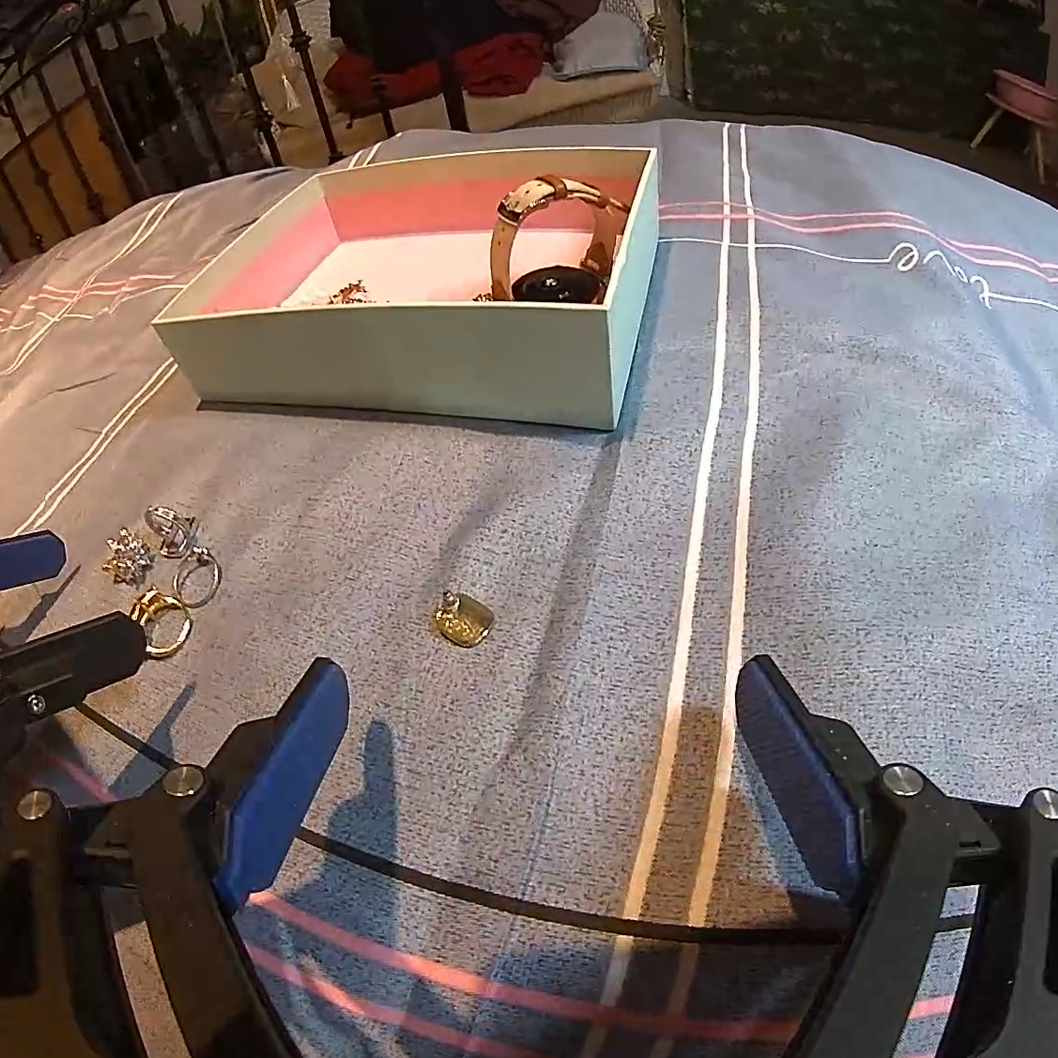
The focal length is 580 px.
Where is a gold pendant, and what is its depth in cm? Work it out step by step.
Pixel: (463, 625)
Endpoints: (435, 604), (487, 636)
Span in the image = sqrt((487 - 435)^2 + (636 - 604)^2) = 61 px
Physical span: about 1.7 cm
Depth = focal length * physical span / span in the image = 580 * 1.7 / 61 = 16.2 cm
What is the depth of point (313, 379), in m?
0.208
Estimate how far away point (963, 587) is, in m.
0.130
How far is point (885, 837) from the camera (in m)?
0.058
